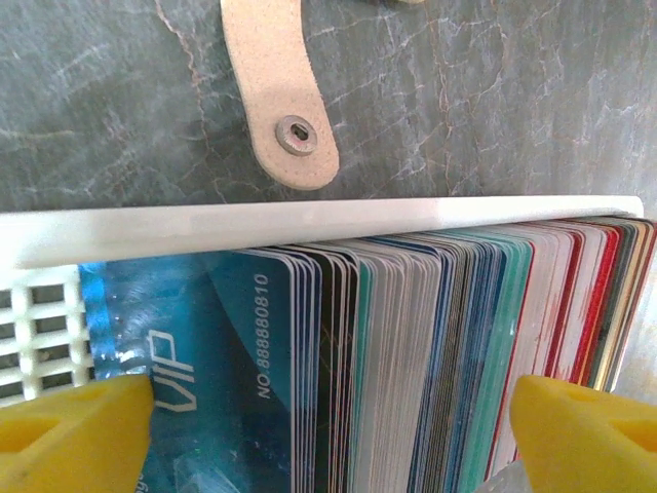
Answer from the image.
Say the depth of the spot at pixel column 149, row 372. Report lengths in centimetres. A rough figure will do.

9 centimetres

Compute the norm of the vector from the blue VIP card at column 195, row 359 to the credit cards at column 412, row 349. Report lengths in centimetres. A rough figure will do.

5 centimetres

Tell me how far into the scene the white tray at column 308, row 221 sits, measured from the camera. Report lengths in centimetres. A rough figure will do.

8 centimetres

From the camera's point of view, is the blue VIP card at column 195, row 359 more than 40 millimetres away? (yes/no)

yes

